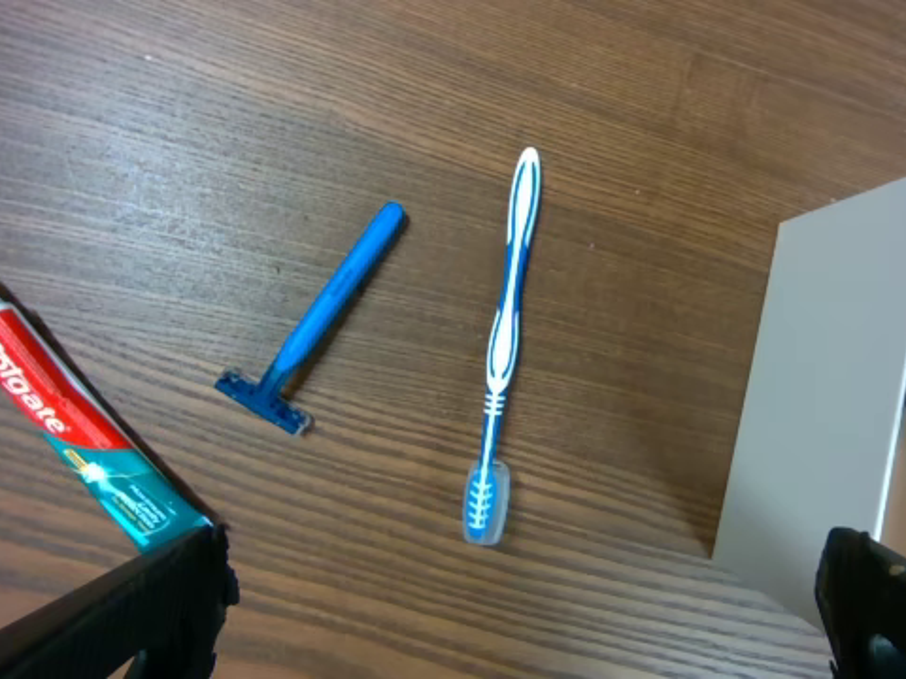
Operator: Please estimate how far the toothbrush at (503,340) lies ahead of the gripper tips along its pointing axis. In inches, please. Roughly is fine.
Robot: 7
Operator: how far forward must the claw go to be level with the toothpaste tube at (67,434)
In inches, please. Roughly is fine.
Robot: 5
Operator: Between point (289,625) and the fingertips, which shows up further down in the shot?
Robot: point (289,625)
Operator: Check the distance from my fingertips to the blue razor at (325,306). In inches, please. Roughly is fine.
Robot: 8
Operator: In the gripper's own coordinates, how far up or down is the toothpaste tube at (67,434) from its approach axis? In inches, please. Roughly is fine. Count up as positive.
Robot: -3
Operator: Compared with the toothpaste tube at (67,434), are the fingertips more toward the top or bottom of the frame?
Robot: bottom
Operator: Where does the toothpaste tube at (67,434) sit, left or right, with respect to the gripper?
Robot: left
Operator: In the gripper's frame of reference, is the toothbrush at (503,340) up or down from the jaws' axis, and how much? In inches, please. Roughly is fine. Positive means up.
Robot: -2
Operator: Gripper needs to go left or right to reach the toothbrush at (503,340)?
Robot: left
